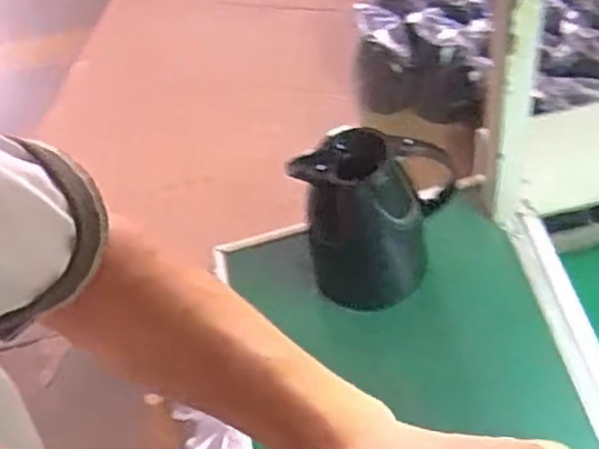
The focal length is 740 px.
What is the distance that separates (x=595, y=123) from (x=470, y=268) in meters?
0.25

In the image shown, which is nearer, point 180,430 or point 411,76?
point 180,430

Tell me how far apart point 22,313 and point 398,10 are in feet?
4.10

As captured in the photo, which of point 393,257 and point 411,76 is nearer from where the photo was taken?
point 393,257

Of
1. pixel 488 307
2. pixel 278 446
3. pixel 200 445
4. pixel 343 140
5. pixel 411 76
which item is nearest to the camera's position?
pixel 278 446

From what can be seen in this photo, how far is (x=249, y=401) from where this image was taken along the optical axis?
0.35m

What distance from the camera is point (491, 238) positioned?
2.629ft

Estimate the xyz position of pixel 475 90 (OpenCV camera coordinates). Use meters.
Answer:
(0.324, -0.247, 1.337)

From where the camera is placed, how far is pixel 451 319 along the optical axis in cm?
79.9

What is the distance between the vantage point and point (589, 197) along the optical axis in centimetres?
83.2

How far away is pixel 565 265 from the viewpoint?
2.746ft

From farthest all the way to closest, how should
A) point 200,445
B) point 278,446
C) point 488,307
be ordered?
point 200,445 > point 488,307 > point 278,446

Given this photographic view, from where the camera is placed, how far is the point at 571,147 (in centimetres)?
85.8

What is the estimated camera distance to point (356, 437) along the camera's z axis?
312 millimetres

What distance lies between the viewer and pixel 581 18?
1.32 metres

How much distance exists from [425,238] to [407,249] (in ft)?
0.08

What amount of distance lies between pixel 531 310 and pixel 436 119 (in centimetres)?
73.5

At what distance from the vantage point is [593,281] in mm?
825

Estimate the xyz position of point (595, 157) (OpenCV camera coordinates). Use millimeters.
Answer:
(350, -79, 847)

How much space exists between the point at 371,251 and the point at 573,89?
63.9cm

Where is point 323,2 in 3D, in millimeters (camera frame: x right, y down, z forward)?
(58, -517, 1720)

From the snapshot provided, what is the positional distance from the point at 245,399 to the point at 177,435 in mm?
935

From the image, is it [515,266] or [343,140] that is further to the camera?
[515,266]
